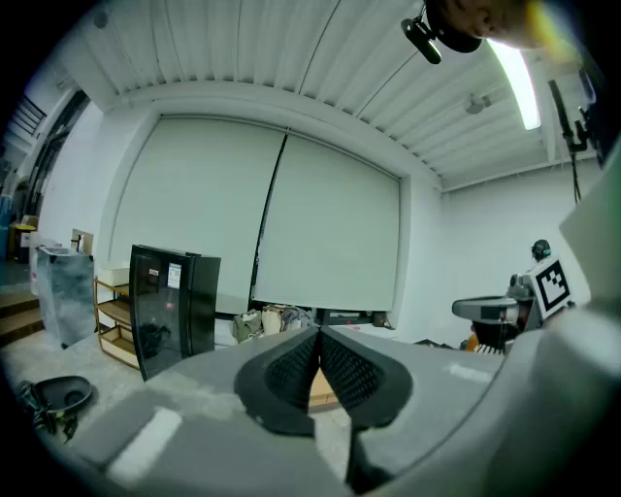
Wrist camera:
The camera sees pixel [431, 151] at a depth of 1453 millimeters.
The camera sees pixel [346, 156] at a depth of 1607 millimeters.
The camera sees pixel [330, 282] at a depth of 1537 millimeters.
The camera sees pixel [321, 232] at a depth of 1510 millimeters.
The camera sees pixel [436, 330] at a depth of 1767 millimeters.
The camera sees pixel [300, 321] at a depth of 1122 millimeters.
